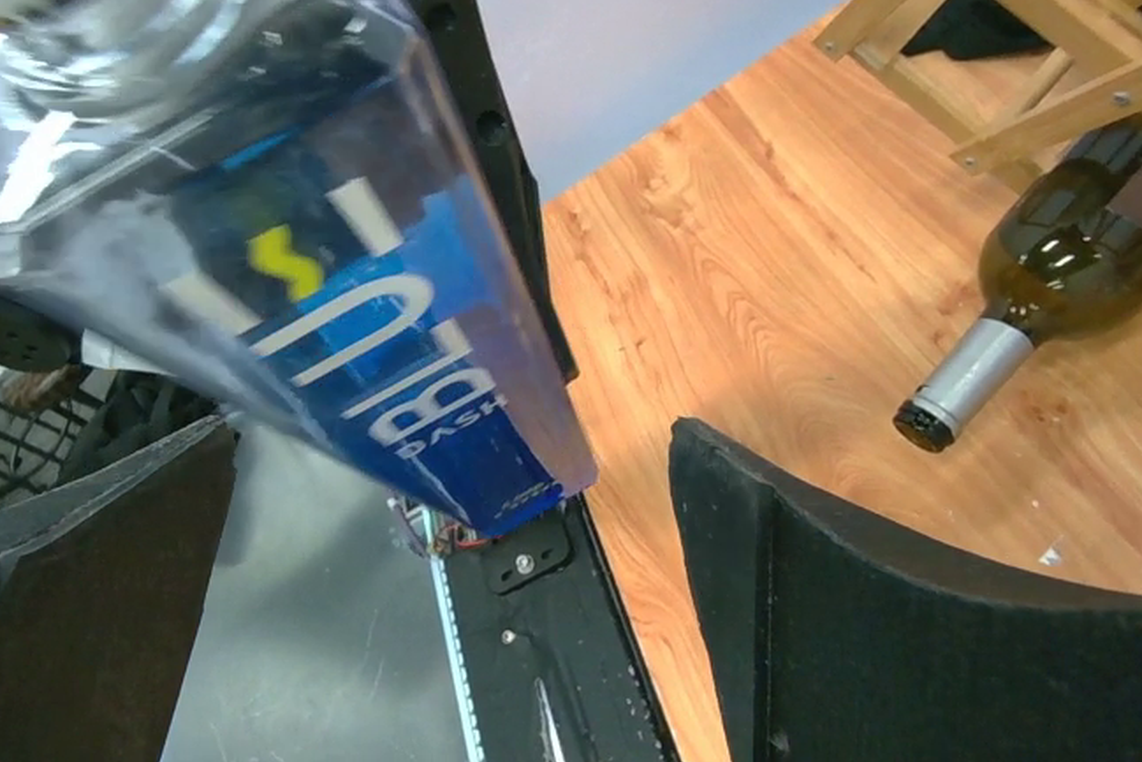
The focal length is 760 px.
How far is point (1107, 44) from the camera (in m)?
0.324
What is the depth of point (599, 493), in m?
0.557
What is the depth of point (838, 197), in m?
0.574
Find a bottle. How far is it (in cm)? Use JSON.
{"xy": [1111, 219], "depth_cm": 34.9}
